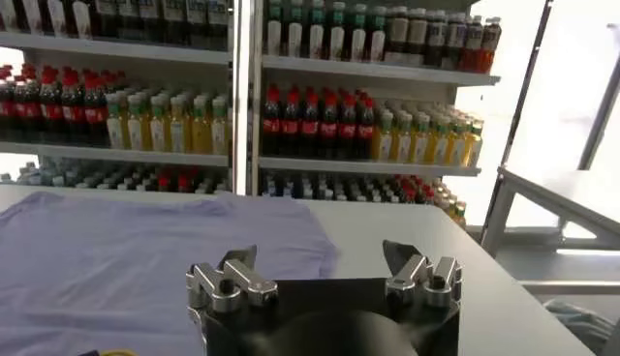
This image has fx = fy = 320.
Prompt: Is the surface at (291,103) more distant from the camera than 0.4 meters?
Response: Yep.

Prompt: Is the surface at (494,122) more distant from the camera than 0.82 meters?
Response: Yep.

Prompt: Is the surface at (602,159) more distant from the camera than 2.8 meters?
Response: Nope.

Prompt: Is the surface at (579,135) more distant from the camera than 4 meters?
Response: Nope.

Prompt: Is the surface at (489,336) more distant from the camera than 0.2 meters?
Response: Yep.

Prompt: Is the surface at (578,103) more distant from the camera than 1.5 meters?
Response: Yep.

